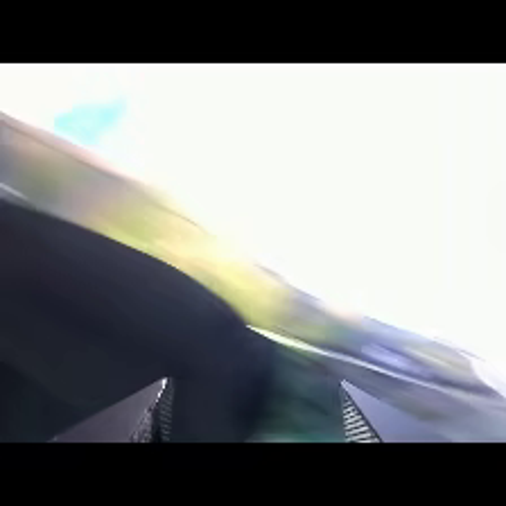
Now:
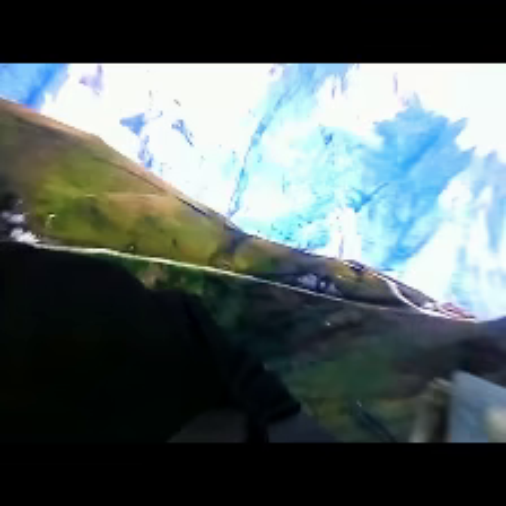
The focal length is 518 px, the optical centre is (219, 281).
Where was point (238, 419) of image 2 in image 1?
on the gripper
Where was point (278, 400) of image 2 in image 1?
on the gripper
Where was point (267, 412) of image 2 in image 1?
on the gripper
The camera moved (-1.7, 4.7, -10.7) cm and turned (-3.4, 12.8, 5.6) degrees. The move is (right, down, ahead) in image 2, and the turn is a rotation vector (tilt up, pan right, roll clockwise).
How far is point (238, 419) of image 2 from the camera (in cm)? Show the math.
In image 1: it moves with the camera, so can't triangulate
Estimated depth ≈ 12.9 cm
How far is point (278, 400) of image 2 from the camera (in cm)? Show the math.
In image 1: it moves with the camera, so can't triangulate
Estimated depth ≈ 14.1 cm
